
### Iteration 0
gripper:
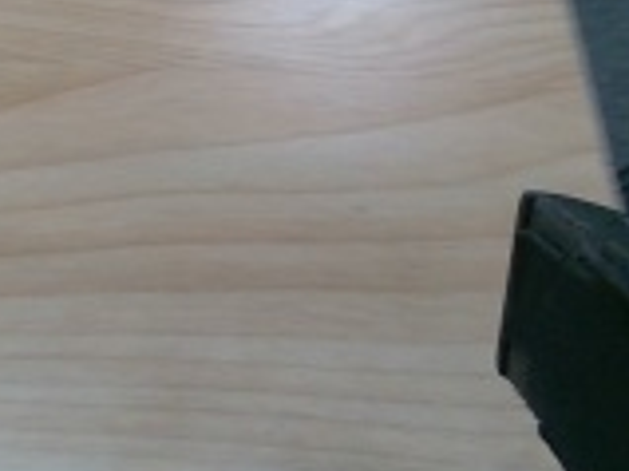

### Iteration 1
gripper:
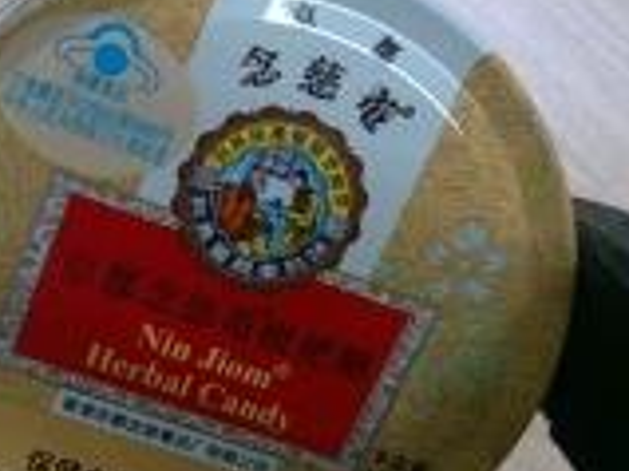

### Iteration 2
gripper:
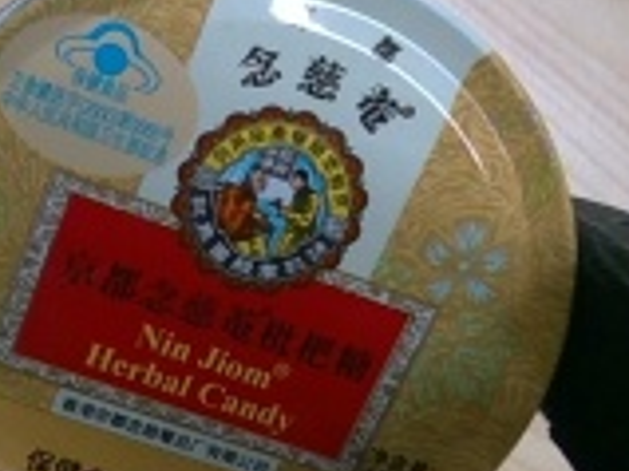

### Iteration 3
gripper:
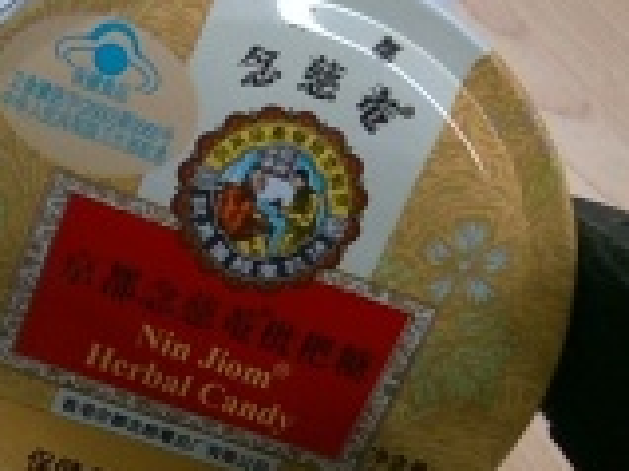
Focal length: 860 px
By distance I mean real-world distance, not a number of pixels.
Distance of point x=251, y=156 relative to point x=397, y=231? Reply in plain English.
Point x=397, y=231 and point x=251, y=156 sit about 0.014 m from each other.
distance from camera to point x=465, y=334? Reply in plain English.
From the viewpoint of this photo, point x=465, y=334 is 0.080 m away.
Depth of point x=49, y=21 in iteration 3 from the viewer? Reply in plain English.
In camera coordinates, point x=49, y=21 in iteration 3 has a depth of 0.064 m.
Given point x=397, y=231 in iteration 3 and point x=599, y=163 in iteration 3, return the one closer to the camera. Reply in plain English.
Between point x=397, y=231 in iteration 3 and point x=599, y=163 in iteration 3, the lens is nearest to point x=397, y=231 in iteration 3.
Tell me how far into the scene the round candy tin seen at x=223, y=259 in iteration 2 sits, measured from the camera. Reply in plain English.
The camera is separated from the round candy tin seen at x=223, y=259 in iteration 2 by 0.072 m.
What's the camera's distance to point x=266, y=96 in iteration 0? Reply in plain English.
From the lens, point x=266, y=96 in iteration 0 is about 0.176 m away.
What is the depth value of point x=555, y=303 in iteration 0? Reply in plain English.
The estimated depth of point x=555, y=303 in iteration 0 from the camera is 0.094 m.
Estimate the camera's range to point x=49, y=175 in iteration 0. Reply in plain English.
The distance from the camera to point x=49, y=175 in iteration 0 is 0.159 m.
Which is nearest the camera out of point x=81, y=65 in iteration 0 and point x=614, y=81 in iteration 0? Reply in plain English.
Between point x=81, y=65 in iteration 0 and point x=614, y=81 in iteration 0, the one more in the foreground is point x=81, y=65 in iteration 0.
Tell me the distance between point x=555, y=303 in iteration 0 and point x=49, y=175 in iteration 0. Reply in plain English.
distance from point x=555, y=303 in iteration 0 to point x=49, y=175 in iteration 0 is roughly 0.100 m
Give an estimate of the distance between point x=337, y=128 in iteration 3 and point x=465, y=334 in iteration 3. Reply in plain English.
As the crow flies, point x=337, y=128 in iteration 3 to point x=465, y=334 in iteration 3 is 0.022 m.
